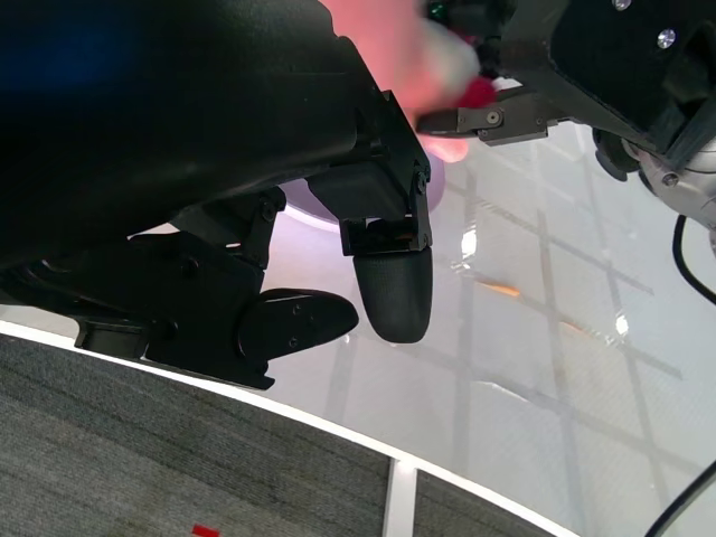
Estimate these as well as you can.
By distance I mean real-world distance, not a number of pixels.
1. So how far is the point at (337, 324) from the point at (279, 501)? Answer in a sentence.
The point at (279, 501) lies at a distance from the point at (337, 324) of about 87.4 centimetres.
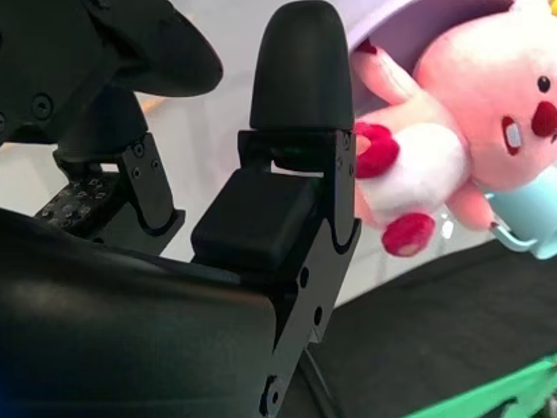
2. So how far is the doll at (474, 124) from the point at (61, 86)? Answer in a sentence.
The point at (61, 86) lies at a distance from the doll at (474, 124) of about 28.4 centimetres.
